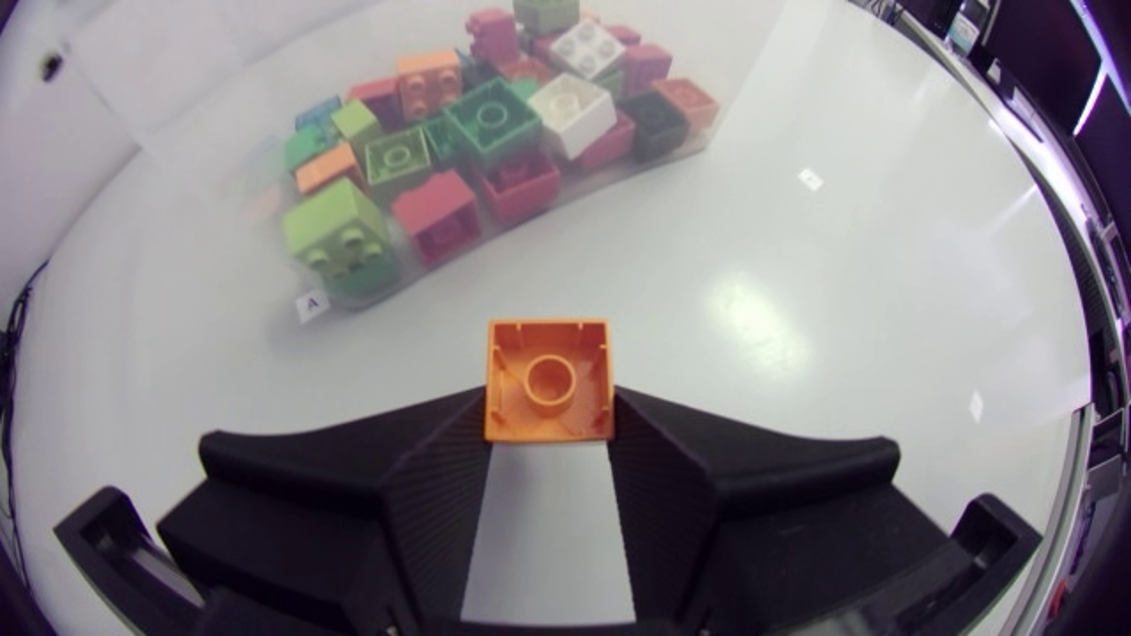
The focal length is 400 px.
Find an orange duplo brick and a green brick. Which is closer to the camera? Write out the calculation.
Orange duplo brick: at (559, 361), depth ≈ 9.9 cm
Green brick: at (492, 121), depth ≈ 12.0 cm
Depths: 9.9 < 12.0
Closer to the camera: orange duplo brick
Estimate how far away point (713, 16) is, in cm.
11.9
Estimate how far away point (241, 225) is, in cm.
19.7
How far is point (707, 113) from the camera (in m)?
0.184
